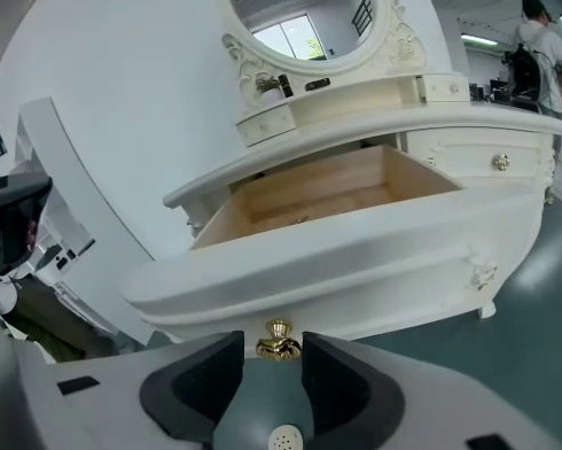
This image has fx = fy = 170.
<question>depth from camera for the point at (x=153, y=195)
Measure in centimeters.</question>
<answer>Depth: 83.7 centimeters.</answer>
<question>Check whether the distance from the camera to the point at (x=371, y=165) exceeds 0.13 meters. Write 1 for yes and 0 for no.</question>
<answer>1</answer>
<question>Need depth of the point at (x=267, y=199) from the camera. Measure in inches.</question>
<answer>Looks like 14.7 inches.</answer>
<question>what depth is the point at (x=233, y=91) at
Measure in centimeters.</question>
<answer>About 55.8 centimeters.</answer>
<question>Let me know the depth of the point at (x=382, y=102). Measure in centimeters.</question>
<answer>Around 47.6 centimeters.</answer>
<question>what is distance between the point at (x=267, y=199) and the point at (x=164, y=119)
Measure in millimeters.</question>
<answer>About 675 millimeters, straight-line.</answer>
